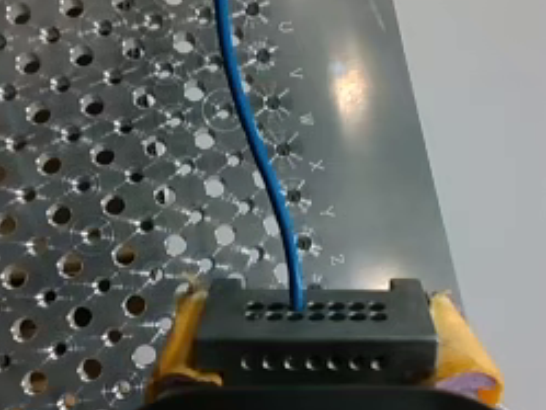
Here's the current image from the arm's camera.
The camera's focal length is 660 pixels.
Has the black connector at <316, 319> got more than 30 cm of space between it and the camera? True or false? False
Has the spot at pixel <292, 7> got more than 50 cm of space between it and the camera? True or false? False
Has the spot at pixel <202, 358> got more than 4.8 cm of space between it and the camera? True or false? True
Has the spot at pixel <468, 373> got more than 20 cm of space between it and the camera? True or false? False
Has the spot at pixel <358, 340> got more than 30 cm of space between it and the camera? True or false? False
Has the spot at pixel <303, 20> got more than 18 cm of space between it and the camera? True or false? True
